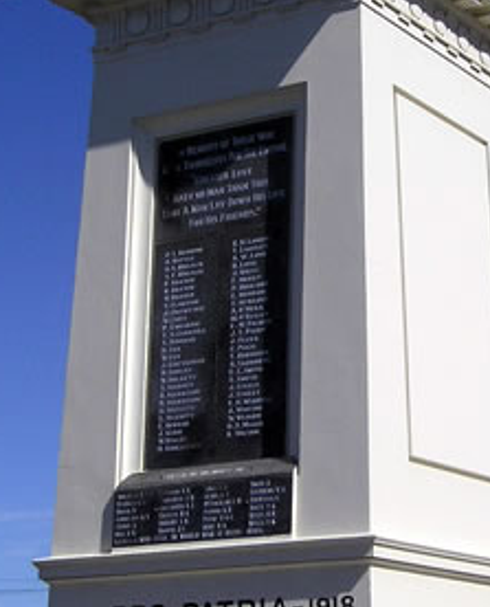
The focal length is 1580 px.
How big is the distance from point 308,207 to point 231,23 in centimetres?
149

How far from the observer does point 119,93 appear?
409 inches

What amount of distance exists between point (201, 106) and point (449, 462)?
2.74 m

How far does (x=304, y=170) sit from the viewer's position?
9436 millimetres

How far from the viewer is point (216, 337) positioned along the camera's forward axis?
949 cm

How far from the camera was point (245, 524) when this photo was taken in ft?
29.1

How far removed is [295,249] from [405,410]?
1168mm

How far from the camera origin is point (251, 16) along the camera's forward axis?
997cm

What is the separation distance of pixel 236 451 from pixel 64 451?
121cm

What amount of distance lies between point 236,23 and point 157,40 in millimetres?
601

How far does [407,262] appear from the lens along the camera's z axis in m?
9.32

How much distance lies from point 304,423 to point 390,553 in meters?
0.89

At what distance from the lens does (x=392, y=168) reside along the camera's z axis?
9416 millimetres

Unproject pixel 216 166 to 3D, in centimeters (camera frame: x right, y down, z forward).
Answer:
(-18, -85, 990)

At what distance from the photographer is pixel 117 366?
9.72 meters

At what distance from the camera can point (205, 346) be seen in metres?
9.51

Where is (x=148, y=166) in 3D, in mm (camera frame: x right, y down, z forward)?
(-617, -877, 10199)

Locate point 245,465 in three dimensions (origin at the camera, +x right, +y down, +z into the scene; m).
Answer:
(0.00, 0.93, 9.06)
